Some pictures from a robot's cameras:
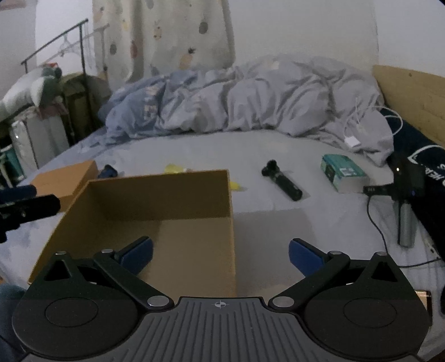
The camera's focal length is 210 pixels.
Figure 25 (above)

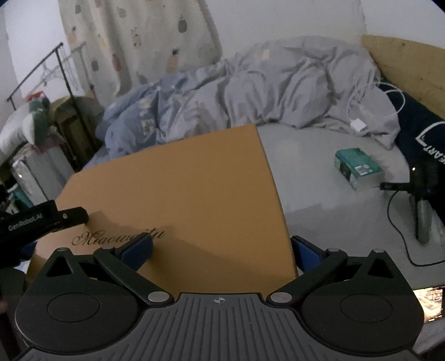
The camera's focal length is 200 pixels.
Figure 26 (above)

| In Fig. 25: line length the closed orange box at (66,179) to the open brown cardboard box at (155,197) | 398 mm |
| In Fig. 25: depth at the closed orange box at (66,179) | 548 mm |
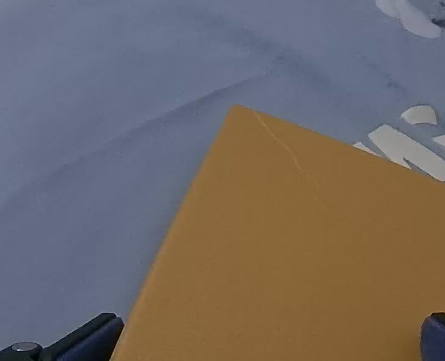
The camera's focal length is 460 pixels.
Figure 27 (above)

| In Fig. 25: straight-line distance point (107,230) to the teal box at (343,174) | 570 mm |
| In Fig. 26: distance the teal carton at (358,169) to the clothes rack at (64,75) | 1804 mm |
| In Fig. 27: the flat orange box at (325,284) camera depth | 139 mm |
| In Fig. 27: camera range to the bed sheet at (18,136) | 232 mm |
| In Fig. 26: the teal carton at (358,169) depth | 442 mm |
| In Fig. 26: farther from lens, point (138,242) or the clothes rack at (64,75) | the clothes rack at (64,75) |
